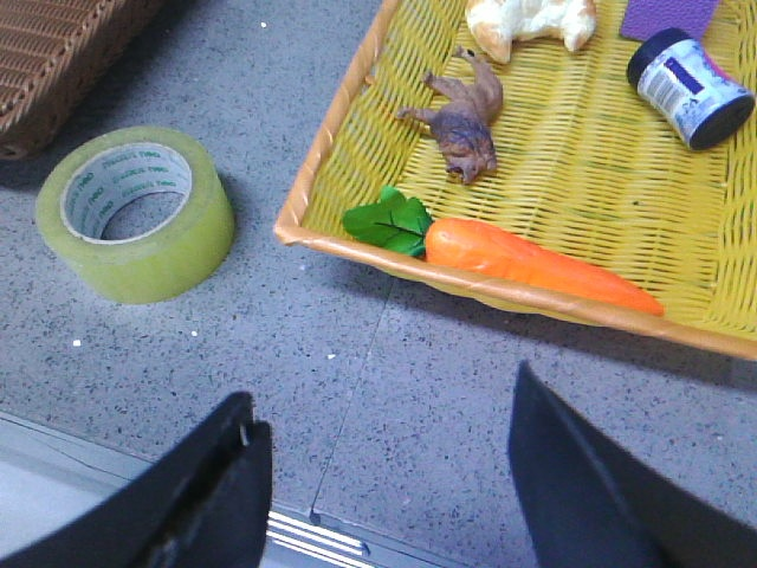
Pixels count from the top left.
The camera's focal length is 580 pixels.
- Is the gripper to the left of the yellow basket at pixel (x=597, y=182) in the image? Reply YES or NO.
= YES.
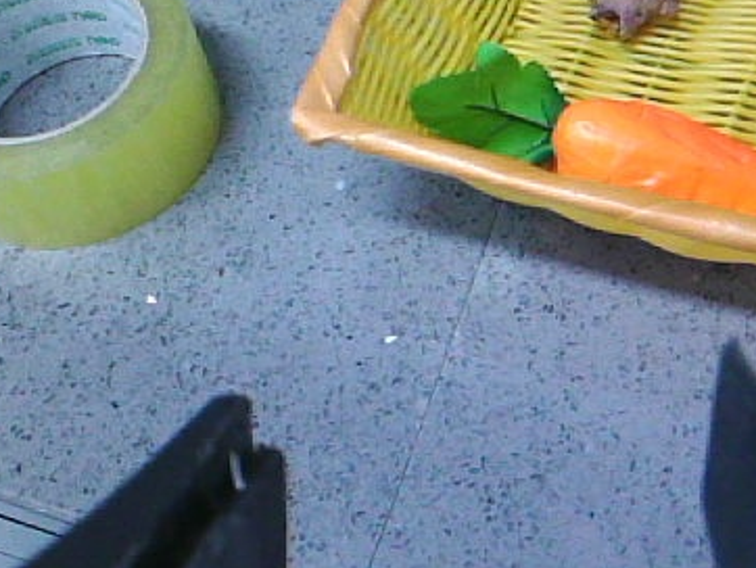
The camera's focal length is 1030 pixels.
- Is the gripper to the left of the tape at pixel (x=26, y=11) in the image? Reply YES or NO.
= NO.
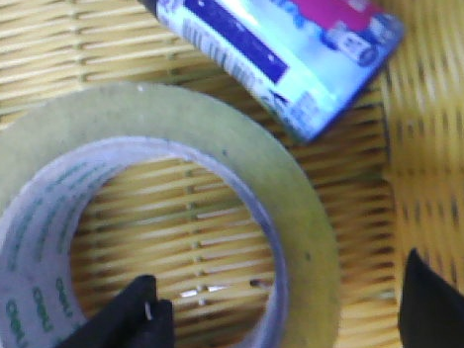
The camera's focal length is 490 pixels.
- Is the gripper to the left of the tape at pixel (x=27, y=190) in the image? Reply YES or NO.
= NO.
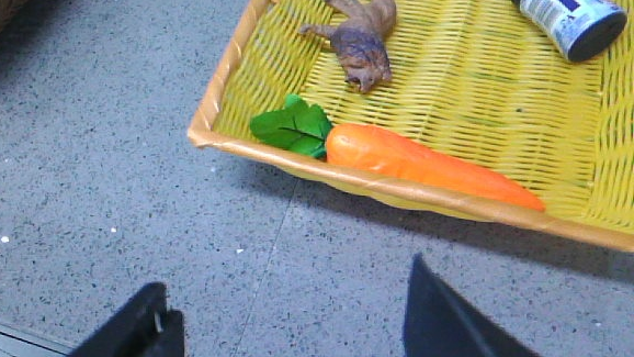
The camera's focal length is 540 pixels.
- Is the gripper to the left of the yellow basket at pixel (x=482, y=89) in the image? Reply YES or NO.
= YES.
